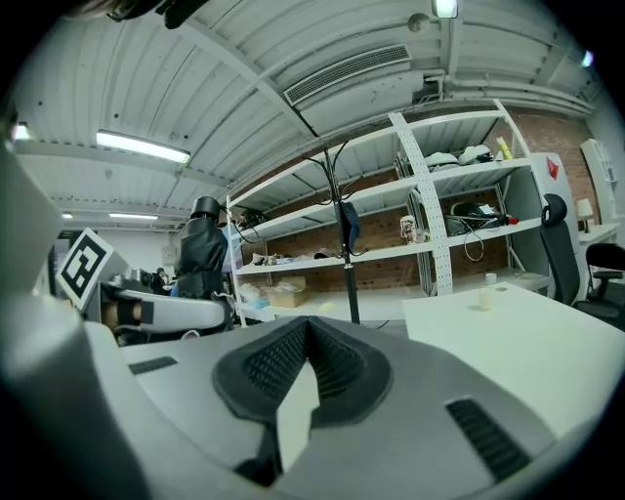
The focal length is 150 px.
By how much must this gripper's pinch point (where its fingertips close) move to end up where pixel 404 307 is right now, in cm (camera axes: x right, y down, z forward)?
(44.4, 23.1, 49.1)

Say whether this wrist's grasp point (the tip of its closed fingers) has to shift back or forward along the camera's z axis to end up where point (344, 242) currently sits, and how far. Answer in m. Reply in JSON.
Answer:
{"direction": "forward", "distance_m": 0.696}

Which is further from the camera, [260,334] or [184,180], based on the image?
[184,180]

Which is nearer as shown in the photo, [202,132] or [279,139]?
[202,132]

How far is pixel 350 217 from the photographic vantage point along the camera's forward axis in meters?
0.77

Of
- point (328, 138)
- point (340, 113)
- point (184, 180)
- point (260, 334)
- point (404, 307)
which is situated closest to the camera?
point (260, 334)

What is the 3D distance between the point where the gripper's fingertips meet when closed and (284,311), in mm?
1310

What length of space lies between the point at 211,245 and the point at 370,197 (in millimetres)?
1124

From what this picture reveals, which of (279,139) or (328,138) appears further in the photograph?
(279,139)

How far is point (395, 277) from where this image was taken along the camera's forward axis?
1.40m

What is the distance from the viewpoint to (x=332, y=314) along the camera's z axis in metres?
1.07

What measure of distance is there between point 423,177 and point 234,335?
1119 mm

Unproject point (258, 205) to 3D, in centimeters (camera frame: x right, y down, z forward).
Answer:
(-72.6, -56.2, 190.1)

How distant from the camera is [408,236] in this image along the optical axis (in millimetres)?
861

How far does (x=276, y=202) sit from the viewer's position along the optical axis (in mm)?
1930

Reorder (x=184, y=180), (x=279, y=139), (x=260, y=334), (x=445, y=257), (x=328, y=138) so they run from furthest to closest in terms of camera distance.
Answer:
(x=184, y=180) > (x=279, y=139) > (x=328, y=138) > (x=445, y=257) > (x=260, y=334)

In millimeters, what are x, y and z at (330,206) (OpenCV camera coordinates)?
(140, -300, 1069)

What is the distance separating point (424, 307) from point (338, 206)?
67.2cm

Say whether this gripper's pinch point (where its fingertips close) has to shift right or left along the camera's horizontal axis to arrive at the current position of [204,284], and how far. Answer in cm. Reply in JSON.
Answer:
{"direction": "left", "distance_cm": 10.3}

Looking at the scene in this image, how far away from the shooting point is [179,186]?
2392 millimetres

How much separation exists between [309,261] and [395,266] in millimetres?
931

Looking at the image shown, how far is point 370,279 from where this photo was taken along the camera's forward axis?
5.022 ft

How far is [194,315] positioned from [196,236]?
3.24 inches

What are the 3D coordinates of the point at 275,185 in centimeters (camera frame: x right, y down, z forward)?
(-36.9, -63.8, 143.3)

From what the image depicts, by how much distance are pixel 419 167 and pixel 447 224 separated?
1.812 feet

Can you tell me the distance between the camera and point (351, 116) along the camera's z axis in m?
1.35

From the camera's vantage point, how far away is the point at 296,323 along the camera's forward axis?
0.10 meters
